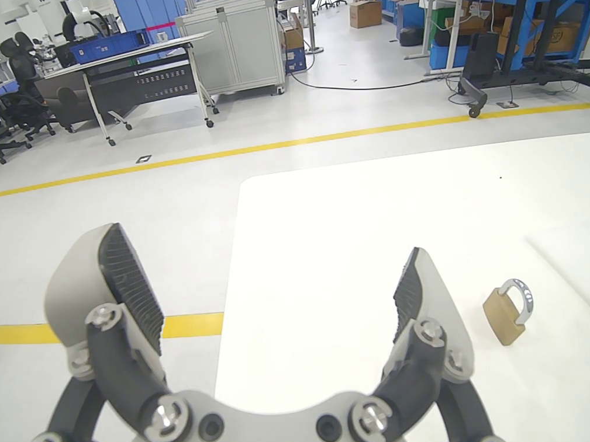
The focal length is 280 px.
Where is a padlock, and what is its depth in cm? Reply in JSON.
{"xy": [507, 322], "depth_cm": 24.5}
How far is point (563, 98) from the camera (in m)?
1.927
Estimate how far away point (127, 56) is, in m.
2.486
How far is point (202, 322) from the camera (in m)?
1.224
